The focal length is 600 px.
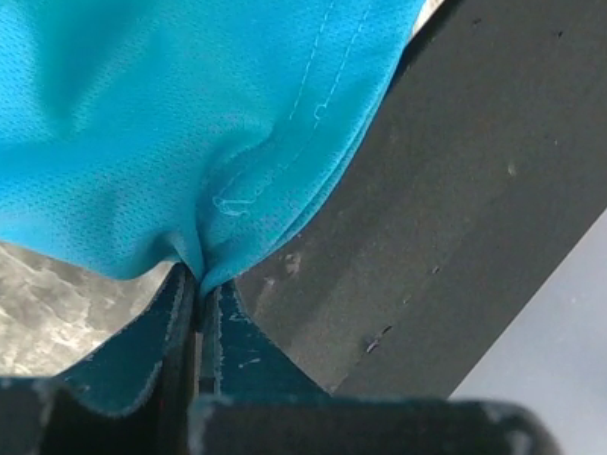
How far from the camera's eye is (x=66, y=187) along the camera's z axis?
0.134m

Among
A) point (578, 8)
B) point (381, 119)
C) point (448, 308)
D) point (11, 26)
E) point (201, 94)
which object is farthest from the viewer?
point (448, 308)

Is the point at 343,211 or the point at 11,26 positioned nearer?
the point at 11,26

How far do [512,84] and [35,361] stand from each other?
0.565 feet

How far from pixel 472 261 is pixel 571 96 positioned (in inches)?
2.63

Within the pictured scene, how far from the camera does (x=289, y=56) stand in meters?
0.154

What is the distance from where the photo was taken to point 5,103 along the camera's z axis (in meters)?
0.125

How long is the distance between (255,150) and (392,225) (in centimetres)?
6.5

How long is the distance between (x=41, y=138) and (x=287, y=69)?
2.54 inches

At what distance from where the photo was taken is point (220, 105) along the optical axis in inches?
5.78

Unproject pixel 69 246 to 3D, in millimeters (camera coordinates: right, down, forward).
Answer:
(-58, 5, 142)

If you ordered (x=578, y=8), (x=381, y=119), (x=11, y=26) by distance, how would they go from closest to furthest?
(x=11, y=26), (x=381, y=119), (x=578, y=8)

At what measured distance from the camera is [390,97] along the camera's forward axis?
0.182 metres

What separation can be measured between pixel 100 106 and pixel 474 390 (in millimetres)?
195

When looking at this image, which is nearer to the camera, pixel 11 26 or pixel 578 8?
pixel 11 26

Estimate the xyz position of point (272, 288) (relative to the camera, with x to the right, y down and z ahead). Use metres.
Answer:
(-0.010, 0.019, 0.188)

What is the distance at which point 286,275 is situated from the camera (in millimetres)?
189

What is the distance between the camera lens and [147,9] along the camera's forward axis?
0.137m

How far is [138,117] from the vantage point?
0.459 ft

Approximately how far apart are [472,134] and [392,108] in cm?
3.4

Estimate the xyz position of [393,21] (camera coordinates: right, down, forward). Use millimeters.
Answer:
(23, -54, 158)

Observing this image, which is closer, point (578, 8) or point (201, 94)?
point (201, 94)

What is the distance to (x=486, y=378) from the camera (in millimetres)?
259
